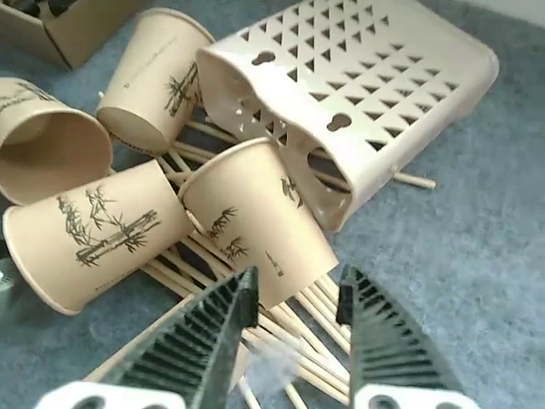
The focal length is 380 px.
Q: dist the point at [45, 289] to the point at [332, 136]?
(A) 4.1 centimetres
(B) 8.5 centimetres
(C) 17.4 centimetres
A: (C) 17.4 centimetres
Q: For the point at [510, 340] and the point at [45, 75], whose distance to the camera is larger?
(A) the point at [45, 75]
(B) the point at [510, 340]
A: (A) the point at [45, 75]
Q: Check: the point at [494, 170] nearer than 50 centimetres to camera?
(A) Yes
(B) No
A: (A) Yes
